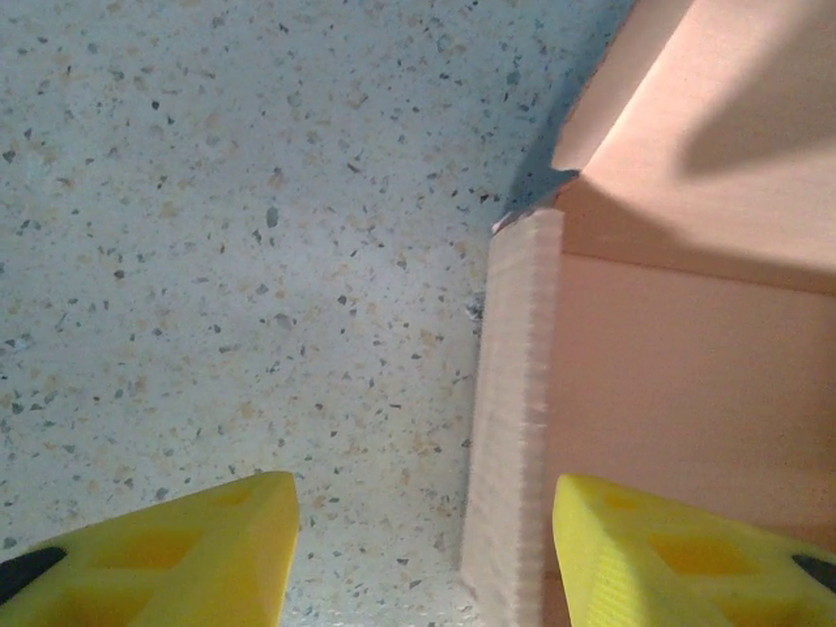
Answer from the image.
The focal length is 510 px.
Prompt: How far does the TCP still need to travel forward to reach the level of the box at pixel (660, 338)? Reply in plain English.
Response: Measured along the approach axis, the fingertips are short of the box at pixel (660, 338) by 3.0 inches.

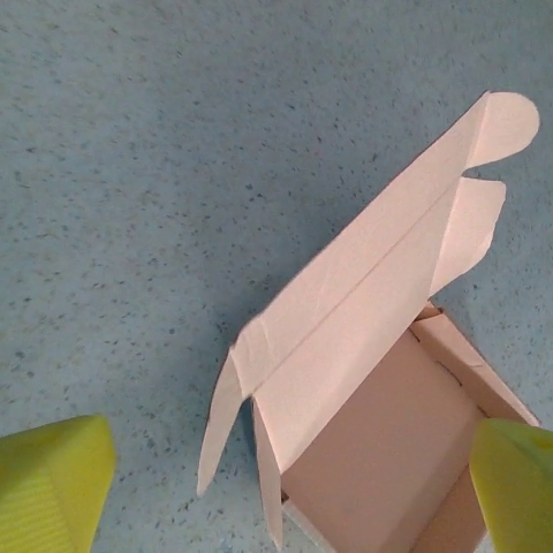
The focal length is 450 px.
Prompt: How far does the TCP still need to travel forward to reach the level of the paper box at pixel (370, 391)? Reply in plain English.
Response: Measured along the approach axis, the fingertips are short of the paper box at pixel (370, 391) by 6.5 inches.

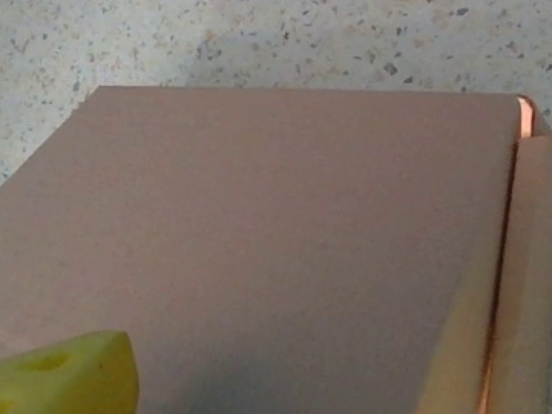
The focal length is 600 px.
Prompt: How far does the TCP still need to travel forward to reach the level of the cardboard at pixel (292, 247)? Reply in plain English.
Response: Measured along the approach axis, the fingertips are short of the cardboard at pixel (292, 247) by 1.2 inches.

